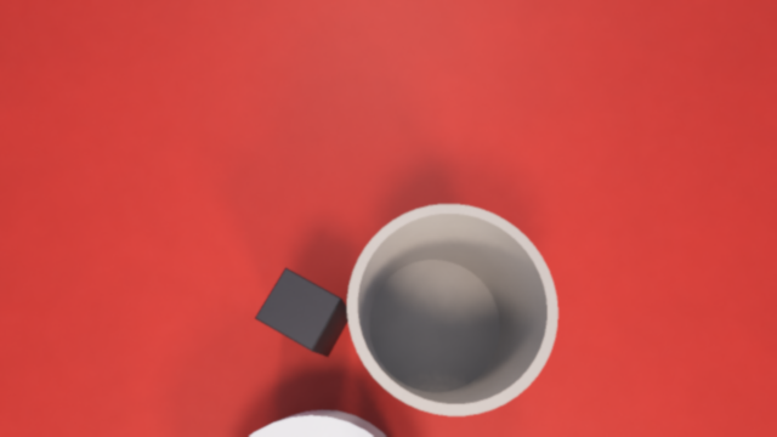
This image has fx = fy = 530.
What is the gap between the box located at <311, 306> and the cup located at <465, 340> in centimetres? 0.4
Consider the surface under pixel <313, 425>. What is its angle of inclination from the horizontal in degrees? 0
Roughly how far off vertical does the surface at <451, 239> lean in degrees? 1
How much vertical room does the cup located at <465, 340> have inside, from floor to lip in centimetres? 8.7
